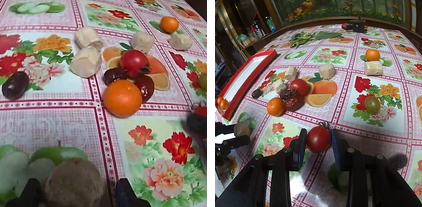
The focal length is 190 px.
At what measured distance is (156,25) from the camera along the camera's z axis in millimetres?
328

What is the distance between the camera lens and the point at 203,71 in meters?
0.281

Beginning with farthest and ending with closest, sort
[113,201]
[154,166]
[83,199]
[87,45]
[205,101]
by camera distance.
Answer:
[205,101]
[87,45]
[154,166]
[113,201]
[83,199]

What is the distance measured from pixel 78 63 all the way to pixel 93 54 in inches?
0.67

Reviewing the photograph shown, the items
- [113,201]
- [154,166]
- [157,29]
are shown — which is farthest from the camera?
[157,29]

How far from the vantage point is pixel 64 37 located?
0.218 m

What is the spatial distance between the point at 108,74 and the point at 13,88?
0.292 feet

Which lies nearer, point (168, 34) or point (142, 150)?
point (142, 150)

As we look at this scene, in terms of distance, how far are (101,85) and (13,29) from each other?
0.442 feet

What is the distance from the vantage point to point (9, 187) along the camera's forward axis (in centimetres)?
10.6

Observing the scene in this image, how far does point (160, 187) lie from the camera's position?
140 mm

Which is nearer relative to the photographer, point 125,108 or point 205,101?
point 125,108

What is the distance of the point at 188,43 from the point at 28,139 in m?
0.283

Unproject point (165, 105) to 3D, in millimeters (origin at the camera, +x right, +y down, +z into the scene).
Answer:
(69, 1, 200)

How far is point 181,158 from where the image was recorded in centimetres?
16.5

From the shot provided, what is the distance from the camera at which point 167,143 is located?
0.170 metres

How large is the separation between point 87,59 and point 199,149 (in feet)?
0.482

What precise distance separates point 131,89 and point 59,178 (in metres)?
0.093

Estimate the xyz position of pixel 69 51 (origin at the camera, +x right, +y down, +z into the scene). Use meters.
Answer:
(-0.036, -0.059, 0.204)

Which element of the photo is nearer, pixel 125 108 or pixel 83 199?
pixel 83 199

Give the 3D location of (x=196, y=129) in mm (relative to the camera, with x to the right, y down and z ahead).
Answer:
(95, 23, 172)

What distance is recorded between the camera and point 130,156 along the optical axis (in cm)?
14.9

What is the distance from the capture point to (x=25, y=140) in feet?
0.427
